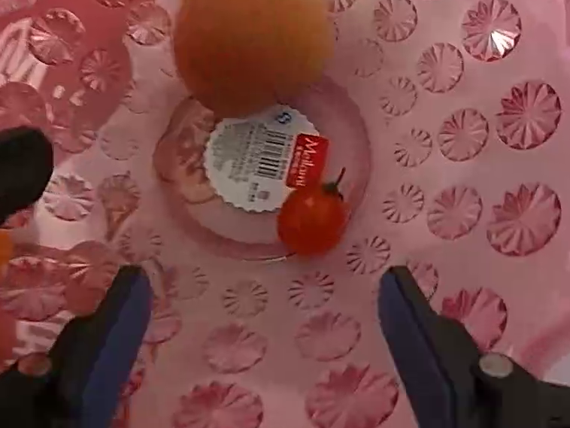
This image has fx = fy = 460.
<question>Would the small red tomato at x=313, y=215 take up more room on the table than the yellow stickered fruit at x=251, y=28?
A. no
B. yes</question>
<answer>A.</answer>
<question>The small red tomato at x=313, y=215 is smaller than the yellow stickered fruit at x=251, y=28 in real life: true or false?
A. true
B. false</question>
<answer>A.</answer>
